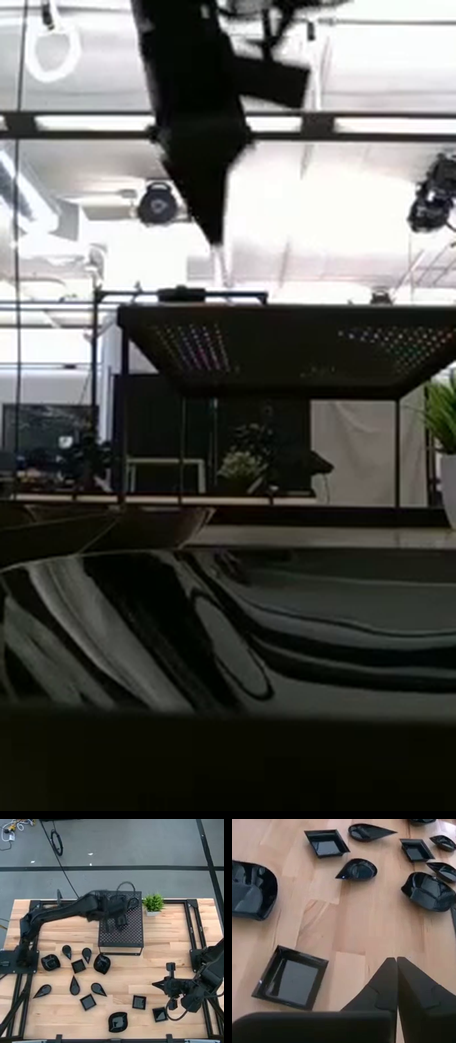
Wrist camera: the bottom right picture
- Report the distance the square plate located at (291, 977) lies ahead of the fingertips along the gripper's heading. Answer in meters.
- Something like 0.115 meters.
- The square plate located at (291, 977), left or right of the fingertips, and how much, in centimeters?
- That's 10.7 centimeters left.
